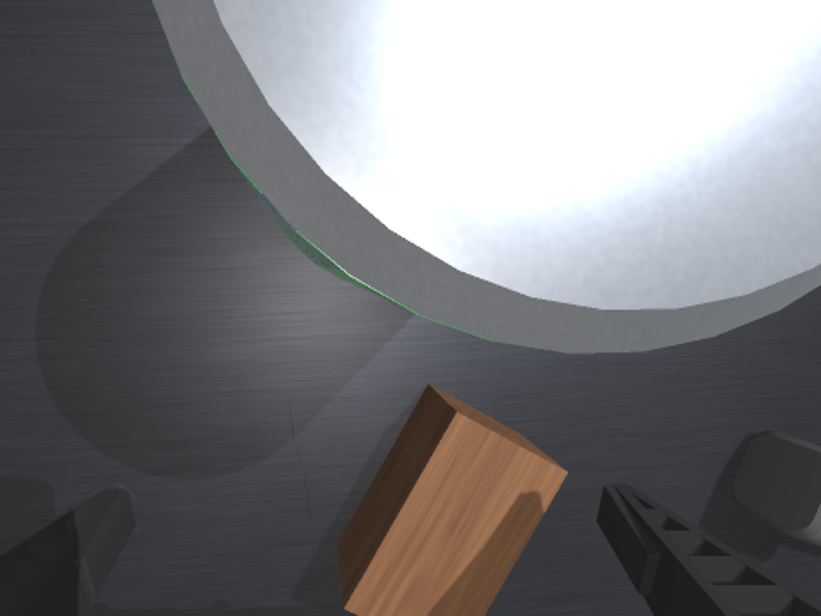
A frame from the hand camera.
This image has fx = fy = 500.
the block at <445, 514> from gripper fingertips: 27 mm
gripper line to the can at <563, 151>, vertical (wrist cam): up: 77 mm
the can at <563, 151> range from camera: 35 mm
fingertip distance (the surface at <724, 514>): 136 mm
